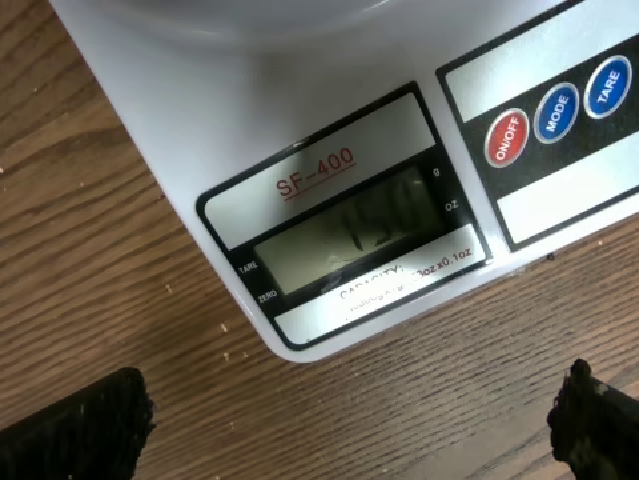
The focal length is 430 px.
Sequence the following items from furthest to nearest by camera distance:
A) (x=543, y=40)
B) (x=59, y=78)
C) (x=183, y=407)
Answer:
(x=183, y=407) > (x=59, y=78) > (x=543, y=40)

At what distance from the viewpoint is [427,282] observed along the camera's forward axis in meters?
0.13

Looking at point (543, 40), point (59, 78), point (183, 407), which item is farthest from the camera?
point (183, 407)

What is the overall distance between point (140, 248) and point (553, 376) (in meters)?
0.15

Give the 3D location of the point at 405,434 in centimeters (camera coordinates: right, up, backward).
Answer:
(3.2, -7.1, -15.5)

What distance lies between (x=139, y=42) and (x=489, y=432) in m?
0.17

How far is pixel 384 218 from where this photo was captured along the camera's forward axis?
0.12 m

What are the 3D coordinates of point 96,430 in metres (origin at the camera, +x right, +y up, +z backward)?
(-0.040, -0.035, -0.082)

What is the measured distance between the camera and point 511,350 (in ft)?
0.47

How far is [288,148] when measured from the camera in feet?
0.38

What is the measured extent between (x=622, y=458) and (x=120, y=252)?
0.15m

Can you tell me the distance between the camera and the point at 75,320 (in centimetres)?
15.9

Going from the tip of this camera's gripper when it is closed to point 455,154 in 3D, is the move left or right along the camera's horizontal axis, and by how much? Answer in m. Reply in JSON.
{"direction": "right", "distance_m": 0.028}

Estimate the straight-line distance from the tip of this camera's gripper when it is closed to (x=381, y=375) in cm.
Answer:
6.0

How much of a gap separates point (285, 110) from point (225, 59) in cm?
1.9

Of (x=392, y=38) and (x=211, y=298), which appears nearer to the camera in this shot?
(x=392, y=38)

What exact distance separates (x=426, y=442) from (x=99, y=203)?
14.1cm

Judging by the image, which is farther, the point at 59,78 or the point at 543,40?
the point at 59,78

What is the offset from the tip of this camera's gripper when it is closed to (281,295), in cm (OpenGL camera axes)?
(-1.9, 1.8, -3.5)

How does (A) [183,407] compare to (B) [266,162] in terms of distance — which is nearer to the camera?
(B) [266,162]

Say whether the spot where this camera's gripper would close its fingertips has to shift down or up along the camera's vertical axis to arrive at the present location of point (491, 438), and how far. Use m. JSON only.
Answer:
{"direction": "down", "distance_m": 0.038}

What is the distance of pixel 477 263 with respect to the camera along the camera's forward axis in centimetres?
12.3

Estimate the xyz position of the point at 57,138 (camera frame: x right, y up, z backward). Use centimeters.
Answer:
(-8.3, 3.2, -14.6)

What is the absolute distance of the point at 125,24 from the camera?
0.364 ft

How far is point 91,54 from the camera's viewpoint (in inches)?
4.53

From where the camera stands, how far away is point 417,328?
14.6cm

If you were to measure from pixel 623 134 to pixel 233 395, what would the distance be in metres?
0.15
